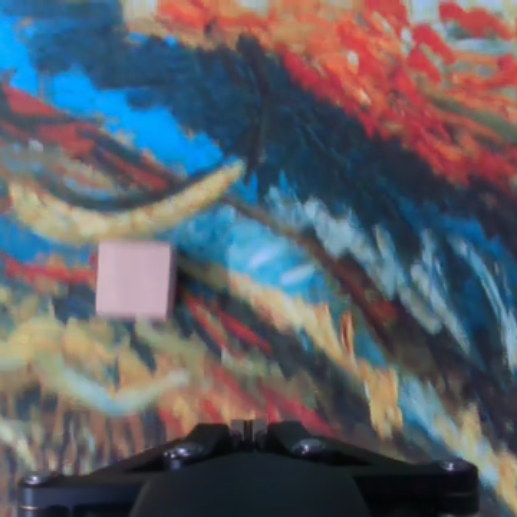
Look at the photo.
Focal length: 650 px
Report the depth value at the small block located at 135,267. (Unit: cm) 26.7
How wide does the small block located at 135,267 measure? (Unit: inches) 1.2
